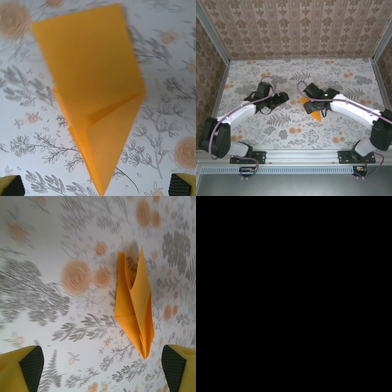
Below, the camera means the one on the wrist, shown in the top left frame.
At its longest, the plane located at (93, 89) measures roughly 6.6 in.
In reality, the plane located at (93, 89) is 4.0 in wide.
